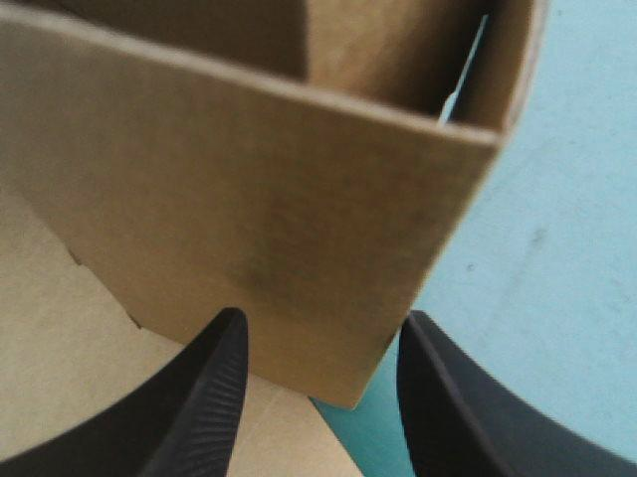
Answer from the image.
Measured from the camera, the surface at 577,332 is 227 mm away.
In this image, the depth of the surface at 148,443 is roughly 66 mm.
Straight-line distance, the surface at 148,443 to the surface at 542,161: 246 mm.
